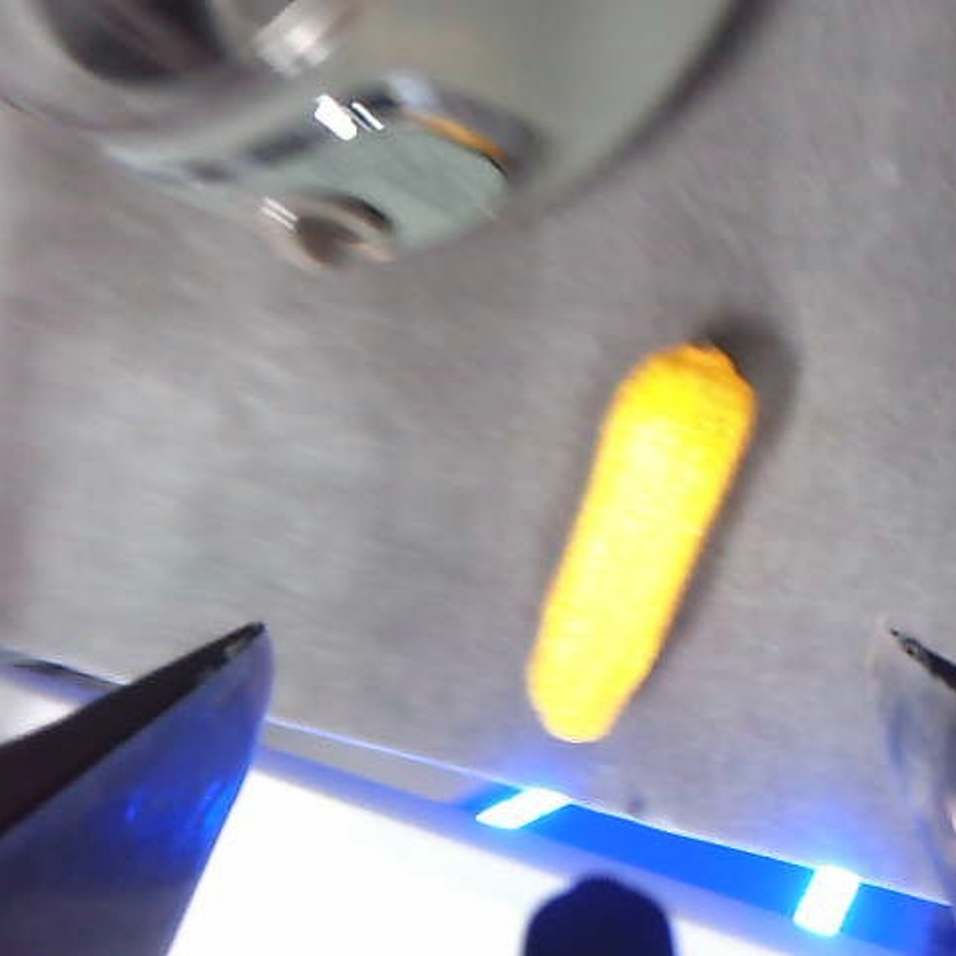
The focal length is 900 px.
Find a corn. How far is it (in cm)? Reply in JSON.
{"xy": [680, 417], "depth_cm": 25.8}
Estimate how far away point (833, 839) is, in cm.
28.0
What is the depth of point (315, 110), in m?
0.216
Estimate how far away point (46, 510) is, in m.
0.465
